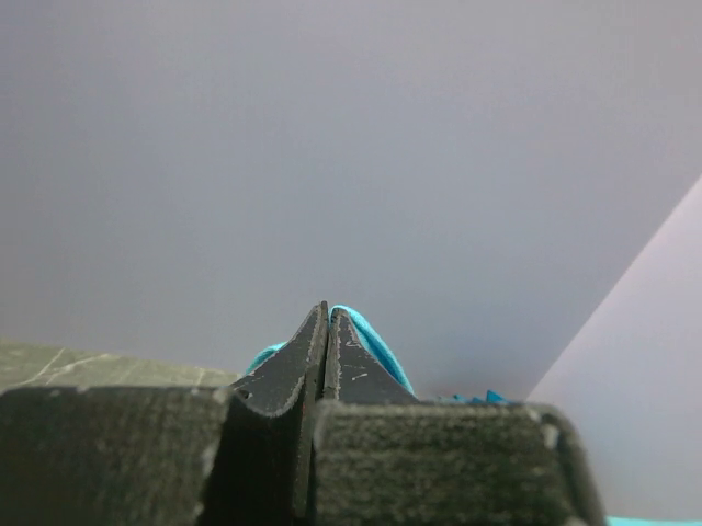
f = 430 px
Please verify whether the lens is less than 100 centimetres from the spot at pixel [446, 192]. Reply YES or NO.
YES.
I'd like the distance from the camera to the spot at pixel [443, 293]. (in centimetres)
The spot at pixel [443, 293] appears at a camera distance of 84.5 centimetres.
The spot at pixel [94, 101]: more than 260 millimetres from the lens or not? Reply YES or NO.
YES.
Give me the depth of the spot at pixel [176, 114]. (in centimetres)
The range from the camera to the spot at pixel [176, 114] is 57.9 centimetres.
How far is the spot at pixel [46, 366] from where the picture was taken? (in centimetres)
The camera sees the spot at pixel [46, 366] at a depth of 66.2 centimetres.
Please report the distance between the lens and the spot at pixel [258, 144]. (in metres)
Measured from the camera, the spot at pixel [258, 144] is 0.623 metres away.
